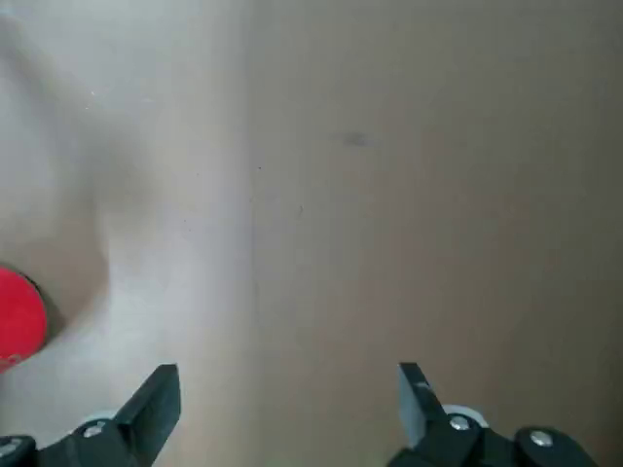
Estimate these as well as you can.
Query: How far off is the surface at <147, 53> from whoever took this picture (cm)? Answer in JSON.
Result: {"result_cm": 59.7}
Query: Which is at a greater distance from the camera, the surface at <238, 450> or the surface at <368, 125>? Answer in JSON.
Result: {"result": "surface at <238, 450>"}
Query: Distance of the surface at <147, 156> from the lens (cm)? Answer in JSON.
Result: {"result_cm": 62.1}
